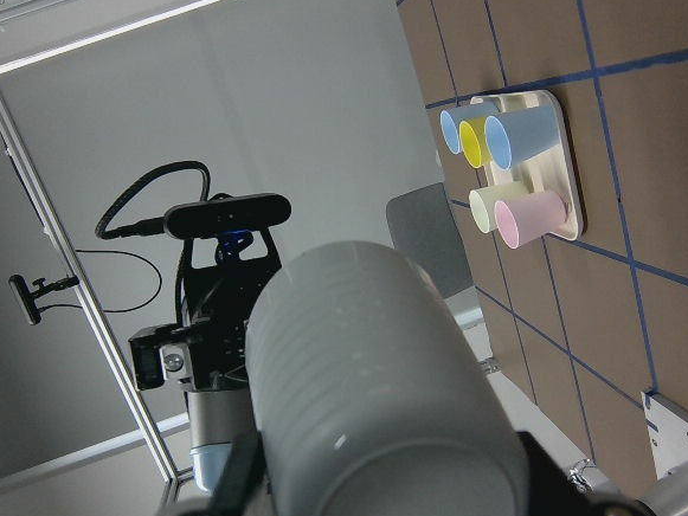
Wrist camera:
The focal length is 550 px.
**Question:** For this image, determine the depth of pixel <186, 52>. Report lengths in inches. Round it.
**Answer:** 84 inches

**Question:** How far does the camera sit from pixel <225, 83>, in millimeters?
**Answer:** 2163 millimeters

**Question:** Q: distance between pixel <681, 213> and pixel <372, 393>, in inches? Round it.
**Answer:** 22 inches

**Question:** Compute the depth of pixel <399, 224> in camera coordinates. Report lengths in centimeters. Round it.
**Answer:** 203 centimeters

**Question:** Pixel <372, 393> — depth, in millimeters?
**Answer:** 108 millimeters

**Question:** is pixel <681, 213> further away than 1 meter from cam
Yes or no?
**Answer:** no

